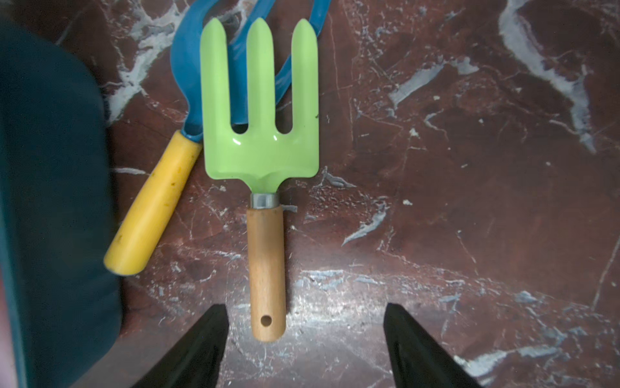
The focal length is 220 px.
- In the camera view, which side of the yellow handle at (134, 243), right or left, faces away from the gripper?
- Left
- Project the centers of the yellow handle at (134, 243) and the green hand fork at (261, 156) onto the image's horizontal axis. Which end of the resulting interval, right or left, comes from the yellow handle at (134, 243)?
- Left
